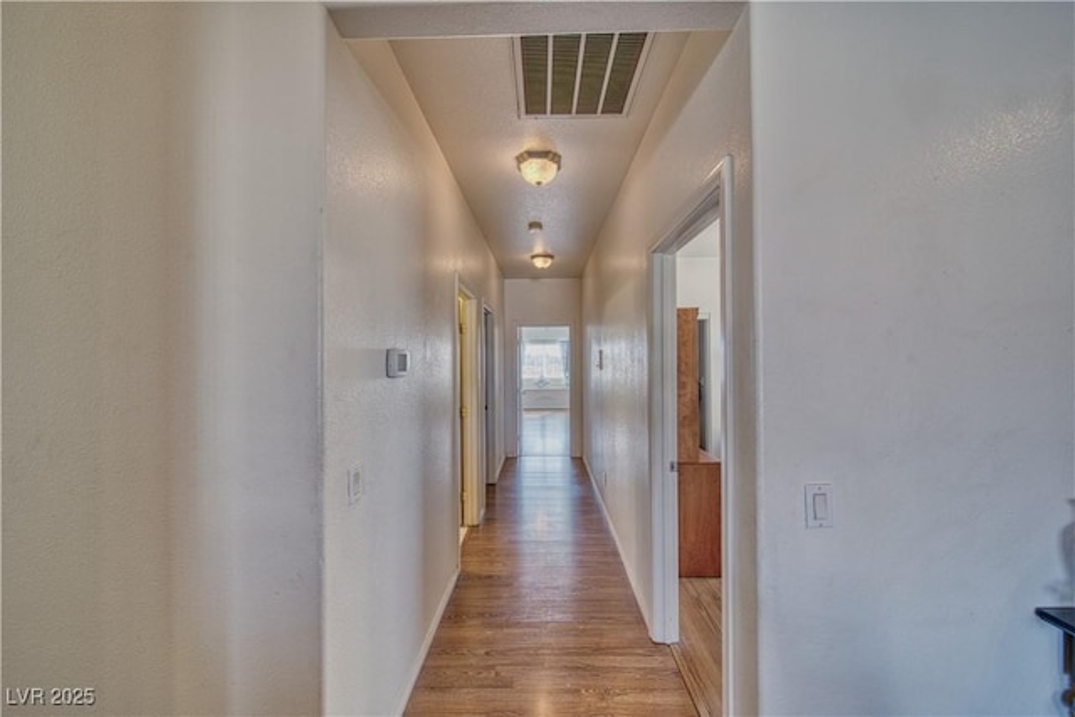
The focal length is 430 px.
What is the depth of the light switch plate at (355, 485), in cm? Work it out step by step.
Edge pixels: (354, 467), (355, 502)
Physical size ≈ 11.1 cm
Apparent size = √((355 − 354)² + (502 − 467)²) = 35 px
Distance = focal length × physical size ÷ apparent size = 430 × 11.1 ÷ 35 = 136.4 cm
